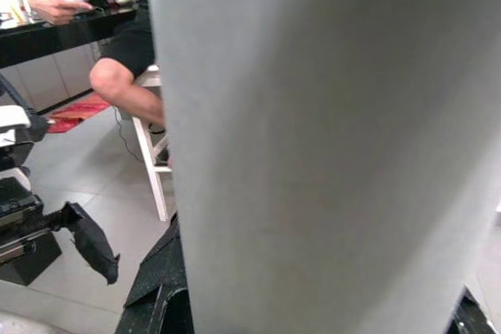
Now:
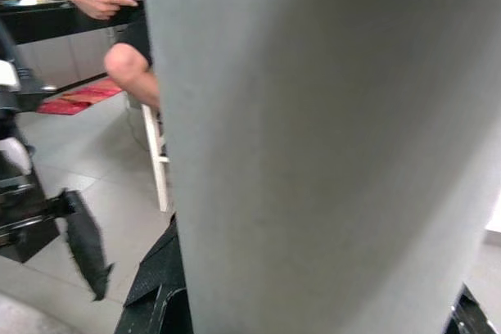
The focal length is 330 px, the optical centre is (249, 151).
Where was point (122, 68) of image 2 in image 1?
[108, 82]
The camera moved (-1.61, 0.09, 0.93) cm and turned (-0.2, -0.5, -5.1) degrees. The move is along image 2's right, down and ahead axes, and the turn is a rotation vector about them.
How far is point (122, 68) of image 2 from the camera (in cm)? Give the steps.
In image 1: (108, 82)
Lens distortion: small
Corrected for the turn = (108, 82) rotated by (0.2, 0.5, 5.1) degrees = (118, 69)
Parallax in x = 118 - 122 = -4 px, too small to triangulate
Estimated depth ≈ 101.8 cm
